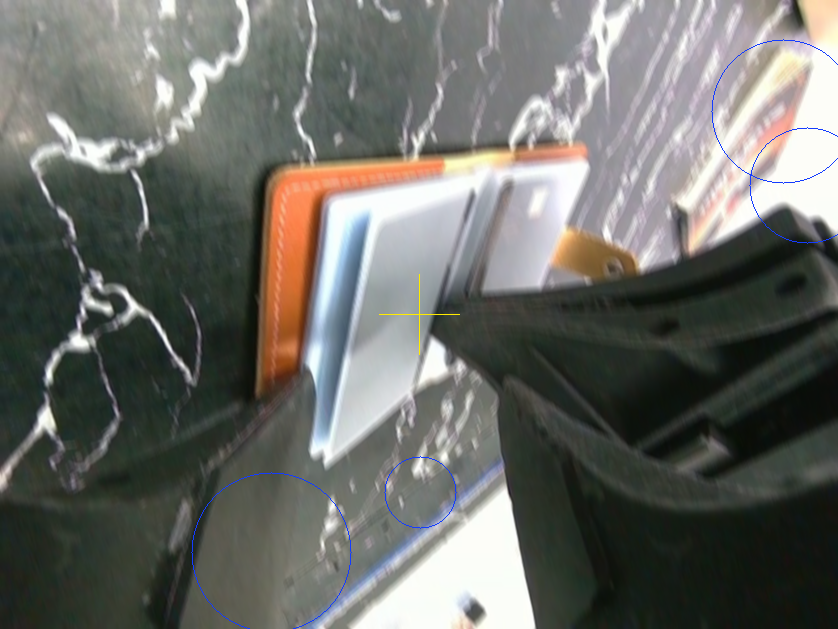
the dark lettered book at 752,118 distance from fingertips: 426 millimetres.
